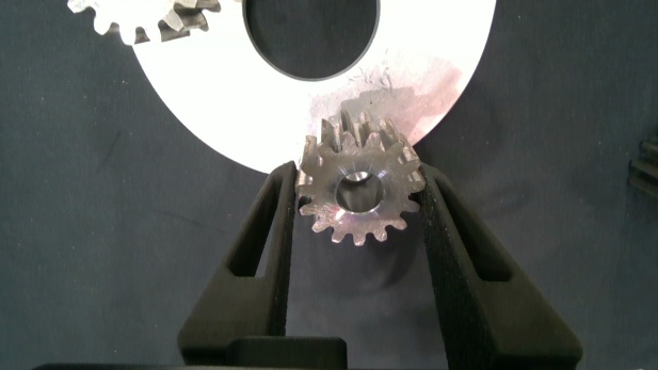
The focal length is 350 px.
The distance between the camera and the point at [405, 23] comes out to 13.6 centimeters.
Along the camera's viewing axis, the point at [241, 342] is 6.0 centimeters out.
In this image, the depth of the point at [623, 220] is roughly 19.2 centimeters.
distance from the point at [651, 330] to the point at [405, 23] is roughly 26.7 centimeters
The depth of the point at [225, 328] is 6.6 centimeters.
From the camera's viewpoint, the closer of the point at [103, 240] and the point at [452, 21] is the point at [452, 21].
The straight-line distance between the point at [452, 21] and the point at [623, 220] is 15.3 centimeters.
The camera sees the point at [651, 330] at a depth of 23.5 centimeters.
